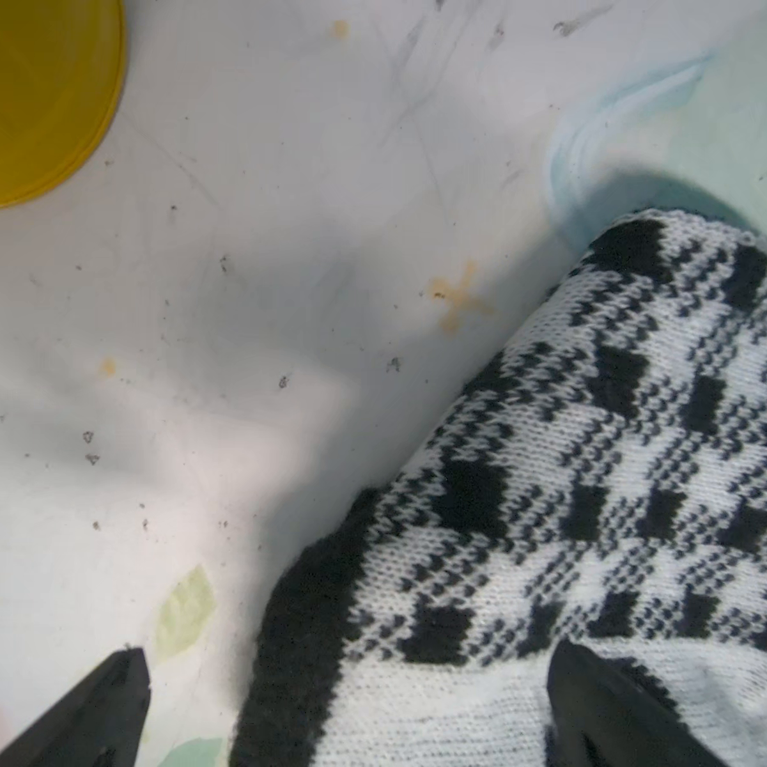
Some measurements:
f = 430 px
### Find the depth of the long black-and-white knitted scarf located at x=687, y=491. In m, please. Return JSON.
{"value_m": 0.144}

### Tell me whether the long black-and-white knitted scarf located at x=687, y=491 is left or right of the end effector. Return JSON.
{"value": "right"}

